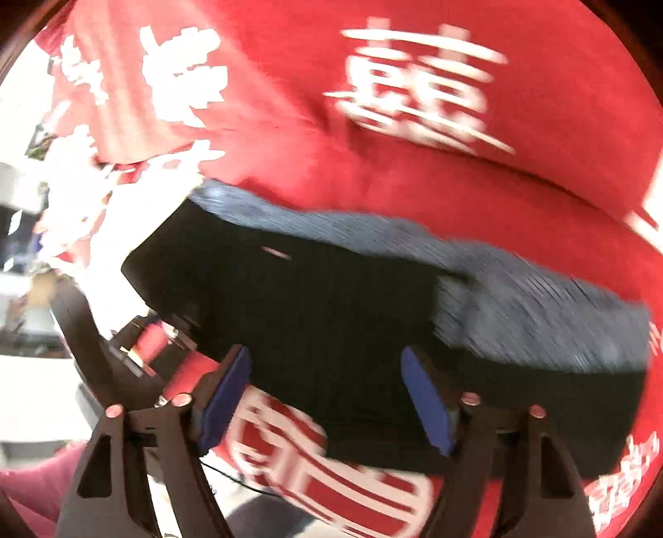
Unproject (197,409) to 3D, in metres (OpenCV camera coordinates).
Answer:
(-0.041, 0.041, 0.067)

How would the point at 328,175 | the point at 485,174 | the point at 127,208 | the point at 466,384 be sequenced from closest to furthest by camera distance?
the point at 466,384, the point at 485,174, the point at 328,175, the point at 127,208

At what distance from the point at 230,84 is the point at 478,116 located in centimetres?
28.4

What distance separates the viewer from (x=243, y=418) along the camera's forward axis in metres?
0.274

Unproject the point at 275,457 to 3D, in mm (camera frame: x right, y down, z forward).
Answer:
(-60, 209, 246)

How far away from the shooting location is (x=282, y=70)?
208mm

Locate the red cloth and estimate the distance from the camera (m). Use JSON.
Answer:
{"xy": [414, 174], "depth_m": 0.257}

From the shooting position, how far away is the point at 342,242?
0.808 ft

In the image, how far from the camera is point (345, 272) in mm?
241

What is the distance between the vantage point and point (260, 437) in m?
0.260

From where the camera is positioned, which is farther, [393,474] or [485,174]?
[485,174]

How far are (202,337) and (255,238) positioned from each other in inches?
5.22

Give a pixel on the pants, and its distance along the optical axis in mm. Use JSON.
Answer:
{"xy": [332, 298], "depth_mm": 242}

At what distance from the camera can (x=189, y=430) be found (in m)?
0.062

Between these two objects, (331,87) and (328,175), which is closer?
(331,87)

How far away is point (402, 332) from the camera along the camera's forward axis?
20.9 cm

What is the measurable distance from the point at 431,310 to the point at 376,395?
0.290 feet

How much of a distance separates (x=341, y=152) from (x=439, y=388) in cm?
30.4

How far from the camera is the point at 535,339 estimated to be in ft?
0.465
